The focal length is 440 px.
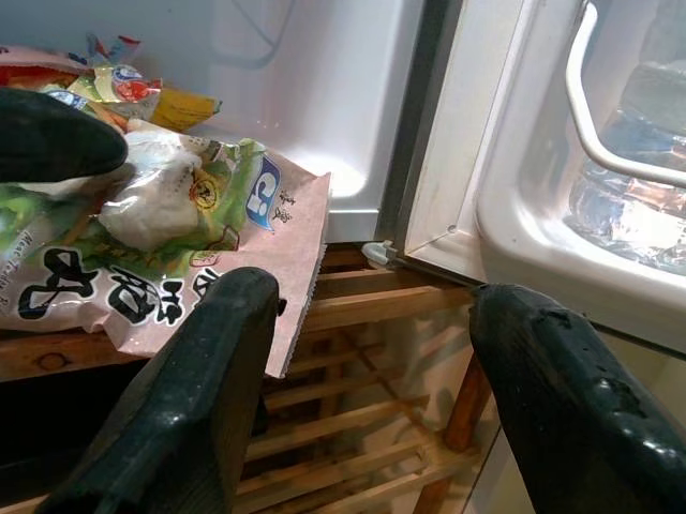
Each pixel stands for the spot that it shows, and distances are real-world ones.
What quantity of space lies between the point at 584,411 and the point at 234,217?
0.18 m

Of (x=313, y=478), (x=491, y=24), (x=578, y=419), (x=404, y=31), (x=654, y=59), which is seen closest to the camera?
(x=578, y=419)

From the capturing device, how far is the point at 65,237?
0.530 ft

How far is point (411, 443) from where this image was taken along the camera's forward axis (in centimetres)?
40.0

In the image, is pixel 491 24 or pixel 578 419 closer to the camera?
pixel 578 419

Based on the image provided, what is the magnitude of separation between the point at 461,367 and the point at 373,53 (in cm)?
27.2

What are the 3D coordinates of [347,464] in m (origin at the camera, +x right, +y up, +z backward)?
(0.006, -0.183, -0.371)

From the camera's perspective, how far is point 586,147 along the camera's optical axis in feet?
0.46

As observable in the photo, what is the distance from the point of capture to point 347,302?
9.15 inches

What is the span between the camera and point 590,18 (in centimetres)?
14.9

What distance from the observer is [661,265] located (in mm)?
160

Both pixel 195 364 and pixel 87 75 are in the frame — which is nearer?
pixel 195 364

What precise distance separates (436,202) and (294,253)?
0.276 feet

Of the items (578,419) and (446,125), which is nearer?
(578,419)

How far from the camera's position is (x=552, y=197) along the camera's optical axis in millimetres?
171

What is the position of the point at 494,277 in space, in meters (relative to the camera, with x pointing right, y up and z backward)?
(0.084, -0.014, -0.235)

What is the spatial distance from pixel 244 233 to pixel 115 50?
222mm

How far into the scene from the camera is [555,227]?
6.71 inches

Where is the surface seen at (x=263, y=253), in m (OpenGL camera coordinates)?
(-0.038, 0.000, -0.210)

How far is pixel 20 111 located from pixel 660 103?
21.8 centimetres

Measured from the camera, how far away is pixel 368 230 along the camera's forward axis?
0.29m

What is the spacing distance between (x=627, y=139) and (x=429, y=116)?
0.10 meters

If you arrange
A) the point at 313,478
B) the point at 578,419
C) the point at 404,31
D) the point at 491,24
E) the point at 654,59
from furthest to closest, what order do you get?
the point at 313,478 > the point at 404,31 > the point at 491,24 > the point at 654,59 > the point at 578,419
